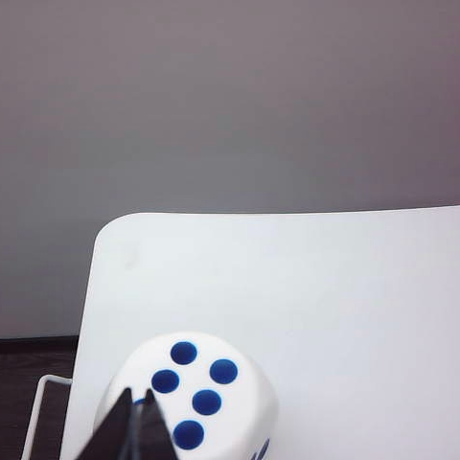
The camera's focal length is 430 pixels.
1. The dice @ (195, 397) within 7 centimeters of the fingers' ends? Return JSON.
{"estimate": false}
